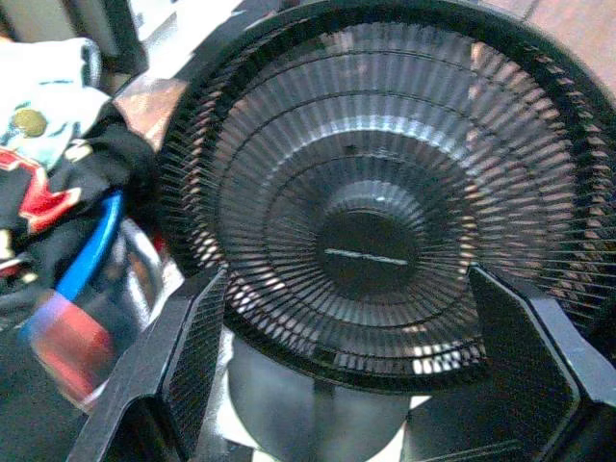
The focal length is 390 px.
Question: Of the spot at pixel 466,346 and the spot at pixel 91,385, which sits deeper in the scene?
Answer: The spot at pixel 466,346

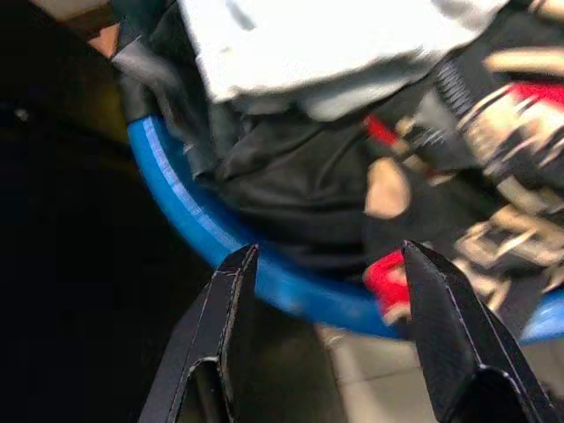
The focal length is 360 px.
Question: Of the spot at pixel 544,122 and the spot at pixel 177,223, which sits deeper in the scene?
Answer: The spot at pixel 177,223

